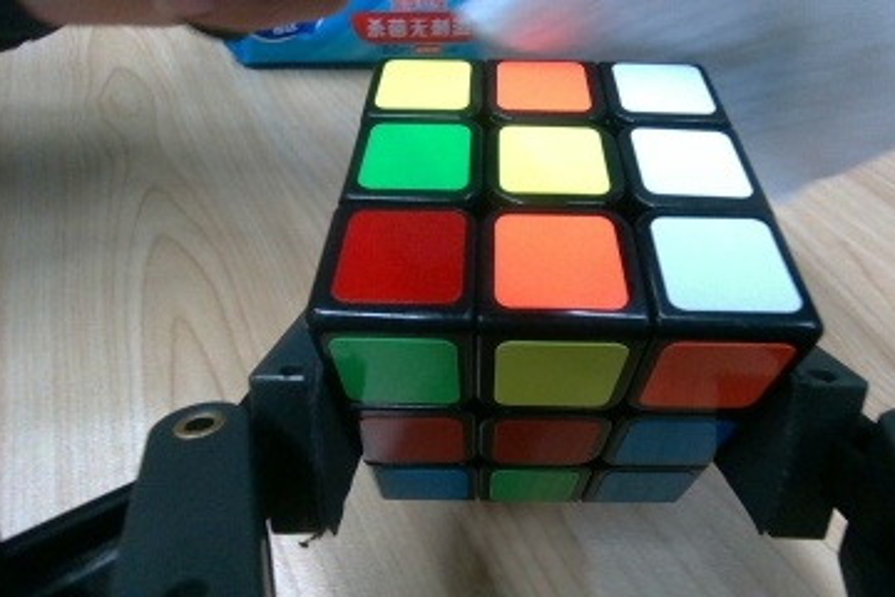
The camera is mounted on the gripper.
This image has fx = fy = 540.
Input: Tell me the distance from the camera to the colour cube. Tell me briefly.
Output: Its depth is about 6.4 centimetres.
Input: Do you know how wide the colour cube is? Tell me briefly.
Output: 5.9 centimetres wide.
